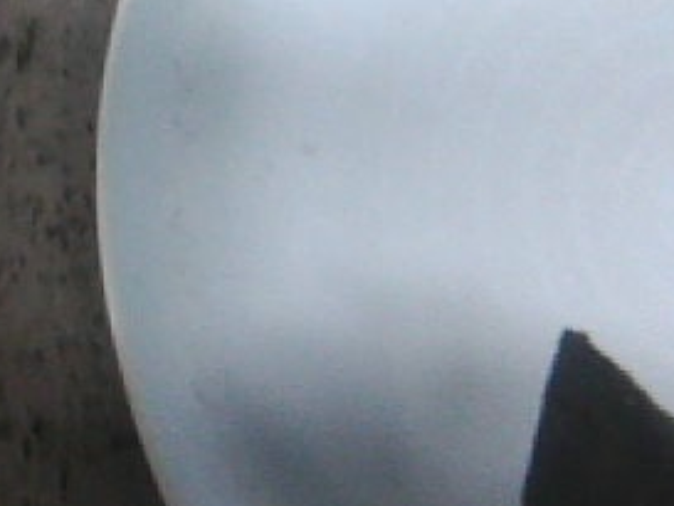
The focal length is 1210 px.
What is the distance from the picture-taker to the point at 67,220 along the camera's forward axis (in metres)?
0.166

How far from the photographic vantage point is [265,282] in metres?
0.166

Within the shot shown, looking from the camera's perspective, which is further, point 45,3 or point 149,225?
point 45,3

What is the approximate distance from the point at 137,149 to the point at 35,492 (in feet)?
0.156

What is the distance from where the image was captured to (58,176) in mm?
167

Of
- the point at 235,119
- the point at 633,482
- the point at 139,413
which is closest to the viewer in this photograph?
the point at 633,482

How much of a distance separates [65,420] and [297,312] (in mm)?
35

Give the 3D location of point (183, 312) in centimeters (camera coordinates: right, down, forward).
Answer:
(-1.9, 0.8, 15.4)

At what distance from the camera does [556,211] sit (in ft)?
0.588

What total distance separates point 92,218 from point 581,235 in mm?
70

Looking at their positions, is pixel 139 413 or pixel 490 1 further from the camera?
pixel 490 1

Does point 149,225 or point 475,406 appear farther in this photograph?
point 475,406

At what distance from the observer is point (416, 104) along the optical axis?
0.178 m

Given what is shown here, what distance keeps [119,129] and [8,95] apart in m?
0.029

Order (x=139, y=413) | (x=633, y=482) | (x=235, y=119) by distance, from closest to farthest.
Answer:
(x=633, y=482), (x=139, y=413), (x=235, y=119)

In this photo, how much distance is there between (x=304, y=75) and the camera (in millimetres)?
173

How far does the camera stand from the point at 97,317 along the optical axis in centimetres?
16.5

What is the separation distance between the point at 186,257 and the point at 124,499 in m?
0.034

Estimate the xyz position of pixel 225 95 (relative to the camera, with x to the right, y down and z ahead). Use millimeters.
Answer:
(-15, -22, 164)

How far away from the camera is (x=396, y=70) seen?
178 millimetres

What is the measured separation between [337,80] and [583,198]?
39mm

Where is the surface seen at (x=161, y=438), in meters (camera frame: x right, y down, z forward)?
(-0.021, 0.022, 0.144)

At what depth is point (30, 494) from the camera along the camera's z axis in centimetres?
15.8
